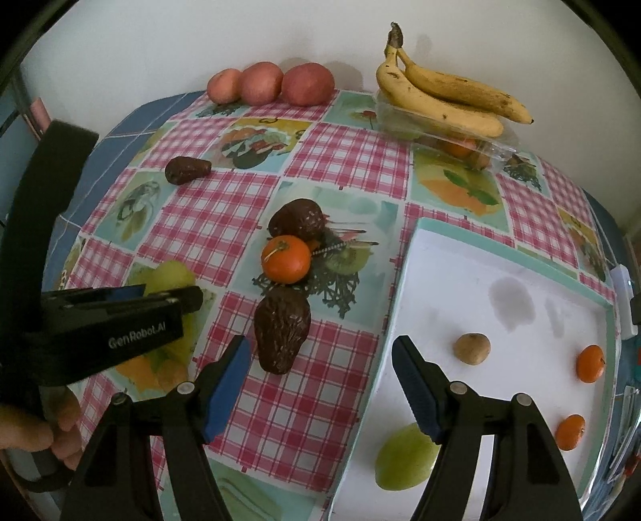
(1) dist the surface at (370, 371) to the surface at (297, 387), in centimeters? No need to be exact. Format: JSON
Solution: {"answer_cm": 5}
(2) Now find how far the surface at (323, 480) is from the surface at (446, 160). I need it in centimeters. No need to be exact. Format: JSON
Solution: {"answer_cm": 34}
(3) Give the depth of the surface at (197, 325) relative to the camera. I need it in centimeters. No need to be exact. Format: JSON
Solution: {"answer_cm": 18}
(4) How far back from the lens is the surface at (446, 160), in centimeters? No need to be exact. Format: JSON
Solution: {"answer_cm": 24}
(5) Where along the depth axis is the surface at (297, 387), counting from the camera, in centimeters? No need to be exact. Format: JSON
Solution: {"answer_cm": 16}
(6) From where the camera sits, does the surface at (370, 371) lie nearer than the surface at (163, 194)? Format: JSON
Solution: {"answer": true}
